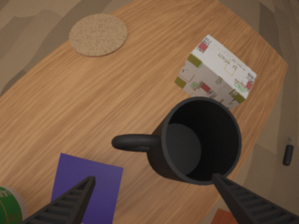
Camera distance of the box at (216, 74)? Give it in m.
0.165
what is distance of the coaster at (97, 35) to the camera
Give it in m.
0.231
Tell me the distance from the viewpoint to the mug at (190, 142). Give it in m.
0.203
How far away does the cube at (102, 190) sit from the point where this was shot? Give it in m.
0.127
How far from the camera would you say point (122, 157) is? Give it in m.
0.190
How far off is the plug at (288, 151) from whoever took this picture? Give it in m.
0.213
Which is at a greater distance from the camera, point (226, 139) or point (97, 10)?
point (97, 10)
In three-dimensional space, how far apart are the mug at (190, 142) and the coaster at (97, 35)? Give it in m.
0.191
